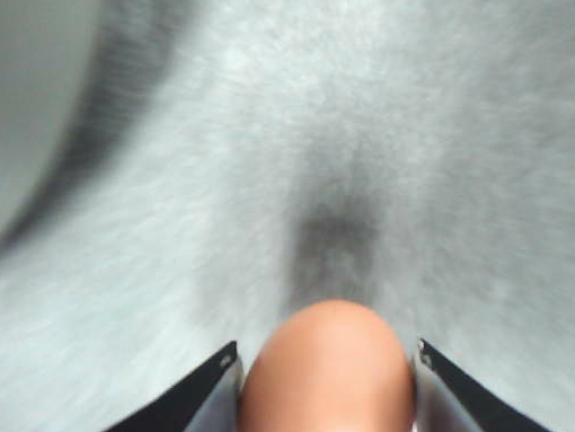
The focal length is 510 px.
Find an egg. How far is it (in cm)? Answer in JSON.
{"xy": [326, 407], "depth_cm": 10.3}
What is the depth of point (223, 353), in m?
0.120
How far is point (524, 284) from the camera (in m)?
0.151
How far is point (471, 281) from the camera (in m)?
0.153
